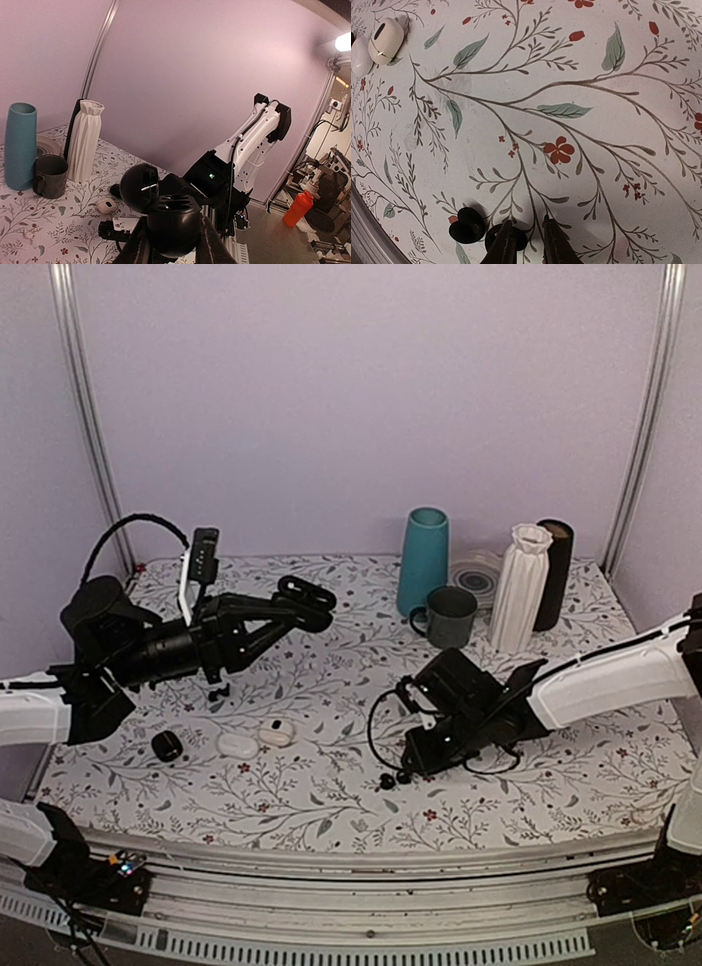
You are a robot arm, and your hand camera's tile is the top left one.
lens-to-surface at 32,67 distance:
49.4 cm
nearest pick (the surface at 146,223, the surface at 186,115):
The surface at 146,223
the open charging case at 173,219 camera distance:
7.0 cm
